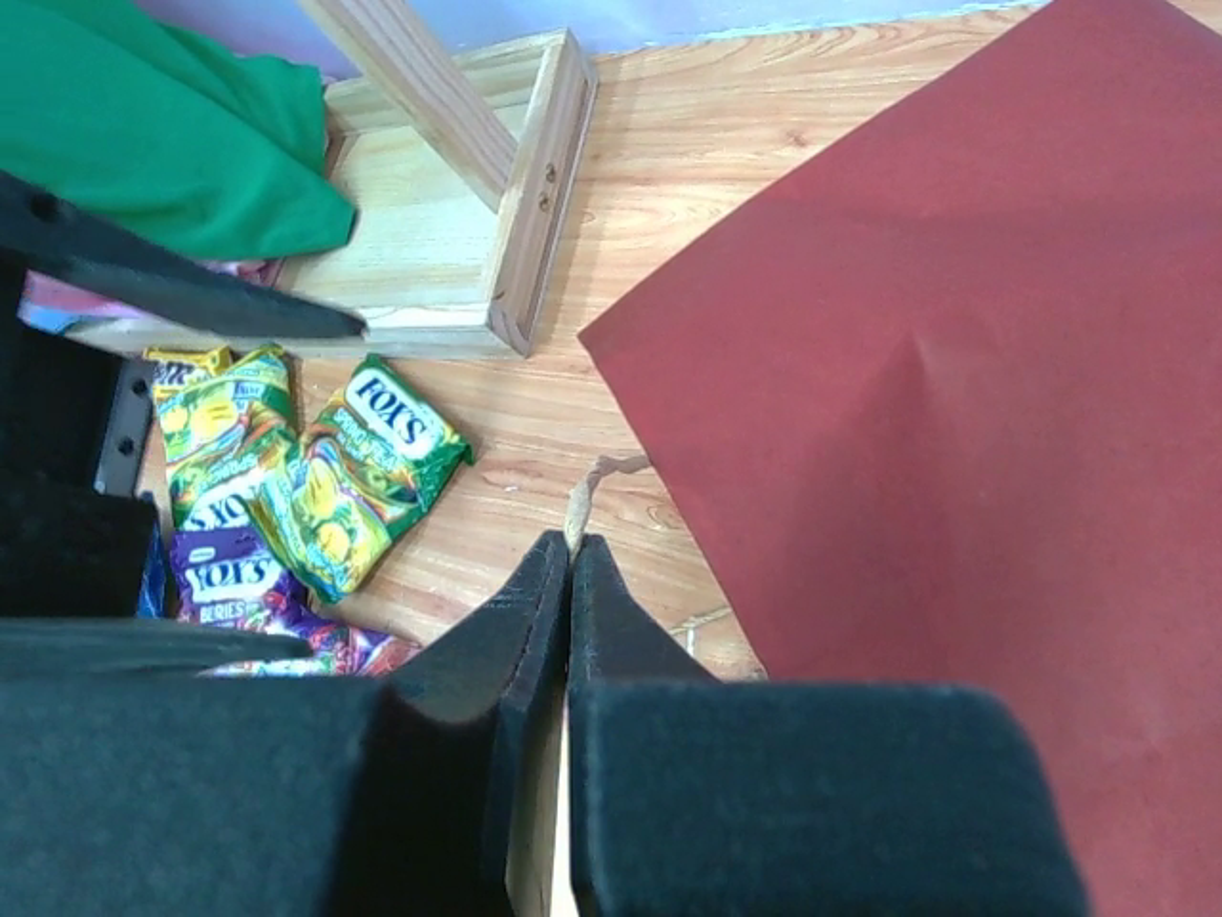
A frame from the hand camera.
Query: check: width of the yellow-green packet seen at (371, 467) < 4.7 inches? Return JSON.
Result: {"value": false}
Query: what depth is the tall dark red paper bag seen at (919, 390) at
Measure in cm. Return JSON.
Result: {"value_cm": 38.1}
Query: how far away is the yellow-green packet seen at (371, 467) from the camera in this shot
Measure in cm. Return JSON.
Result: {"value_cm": 50.8}
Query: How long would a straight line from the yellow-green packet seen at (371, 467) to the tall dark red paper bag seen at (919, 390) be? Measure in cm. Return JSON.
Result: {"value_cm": 34.8}
